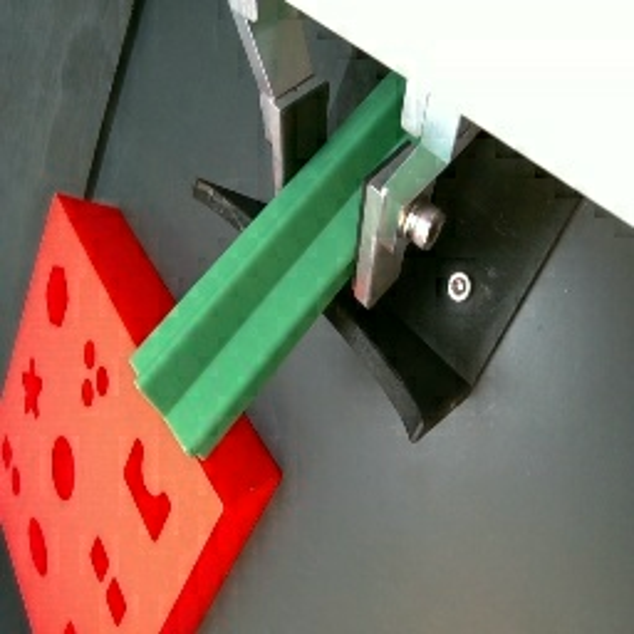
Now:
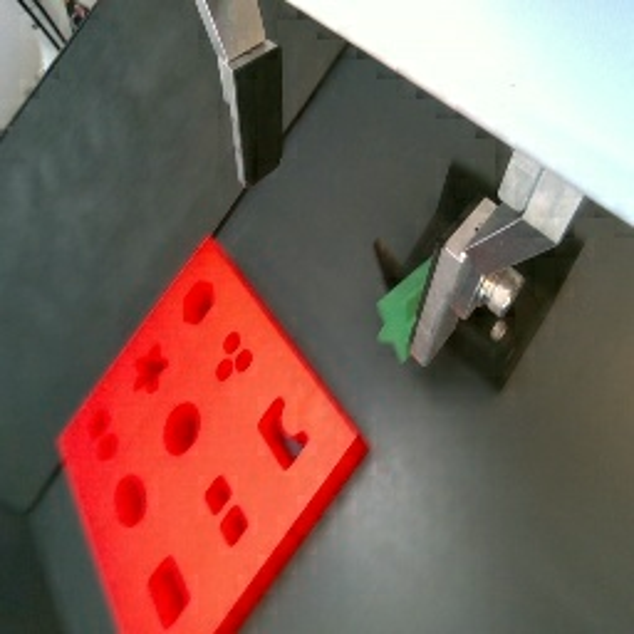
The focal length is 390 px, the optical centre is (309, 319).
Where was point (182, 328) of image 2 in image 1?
[49, 332]
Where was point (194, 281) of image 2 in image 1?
[51, 266]
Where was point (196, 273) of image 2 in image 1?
[52, 255]
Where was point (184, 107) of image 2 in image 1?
out of view
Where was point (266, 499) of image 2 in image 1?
[139, 576]
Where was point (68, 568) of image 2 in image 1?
hidden
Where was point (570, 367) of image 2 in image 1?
[607, 345]
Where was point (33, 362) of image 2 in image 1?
out of view
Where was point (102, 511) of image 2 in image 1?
[20, 554]
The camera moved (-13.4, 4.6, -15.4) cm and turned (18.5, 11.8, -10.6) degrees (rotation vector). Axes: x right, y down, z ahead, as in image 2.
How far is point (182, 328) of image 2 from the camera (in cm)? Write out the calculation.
In image 1: (49, 332)
Lens distortion: small
Corrected for the turn = (49, 332) rotated by (-18.5, -11.8, 10.6) degrees = (-116, 408)
Disparity in x = -116 - 182 = -298 px
Pixels from centre = -116 - 309 = -425 px
Depth = (focal length * move right - pixels from centre * move ahead) / disparity = (390 * (-13.4) - (-425) * (-15.4)) / (-298) = (-5226 - 6545) / (-298) = -11771 / (-298) = 39.5 cm
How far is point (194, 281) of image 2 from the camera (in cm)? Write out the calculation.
In image 1: (51, 266)
Lens distortion: small, but non-square pixels can throw off triangulation
Depth ~ 40.2 cm
